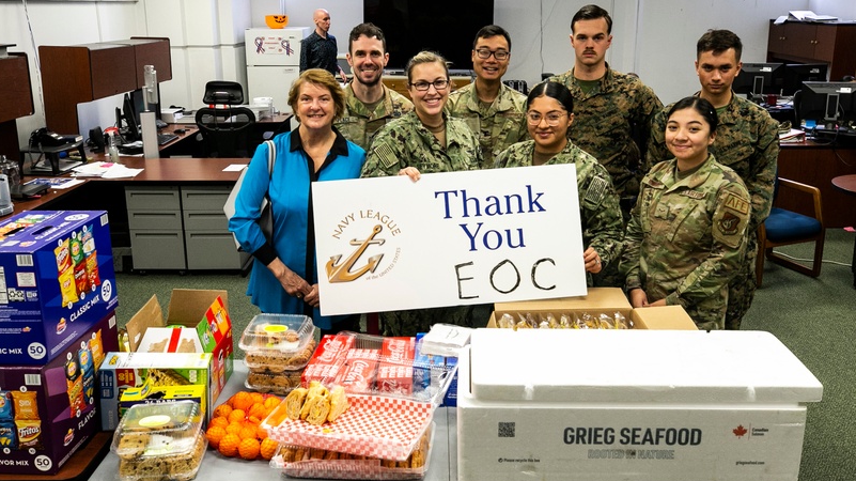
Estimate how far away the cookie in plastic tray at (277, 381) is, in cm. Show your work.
Opposite edges: (245, 384), (300, 383)
True size ≈ 15.5 cm
Apparent size = √((300 - 245)² + (384 - 383)²) = 55 px
Focal length ≈ 690 px
Distance = focal length × true size / apparent size = 690 × 15.5 / 55 = 194.5 cm
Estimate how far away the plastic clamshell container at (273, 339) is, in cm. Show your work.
Opposite edges: (239, 343), (317, 343)
True size ≈ 22.1 cm
Apparent size = 317 - 239 = 78 px
Distance = focal length × true size / apparent size = 690 × 22.1 / 78 = 195.5 cm
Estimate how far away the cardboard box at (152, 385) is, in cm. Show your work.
Opposite edges: (99, 389), (212, 389)
True size ≈ 28.6 cm
Apparent size = 212 - 99 = 113 px
Distance = focal length × true size / apparent size = 690 × 28.6 / 113 = 174.6 cm
